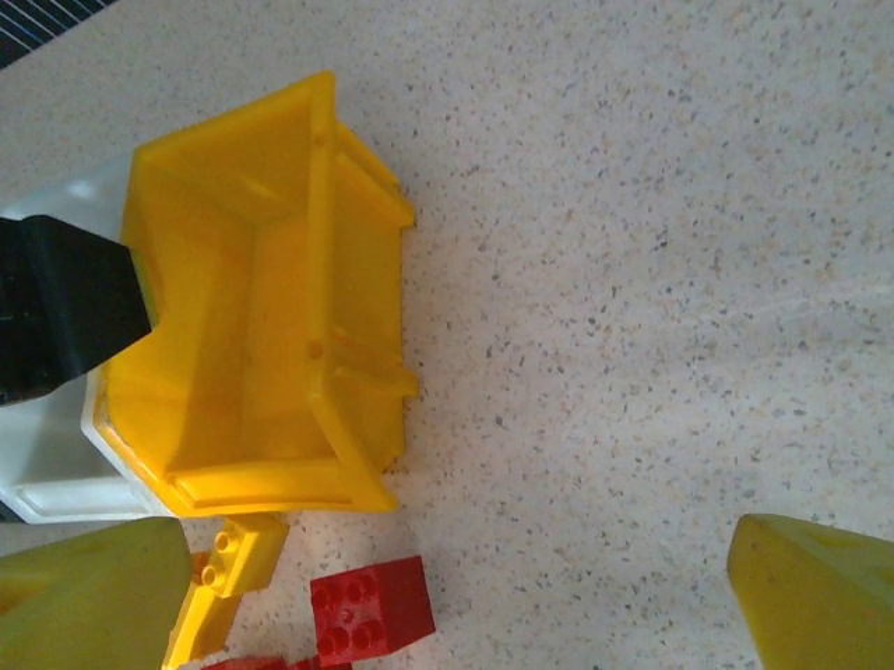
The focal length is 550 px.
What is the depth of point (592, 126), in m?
0.256
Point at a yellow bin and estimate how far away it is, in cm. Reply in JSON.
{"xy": [259, 401], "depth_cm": 29.5}
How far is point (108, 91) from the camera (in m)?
0.455
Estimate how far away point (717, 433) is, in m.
0.203
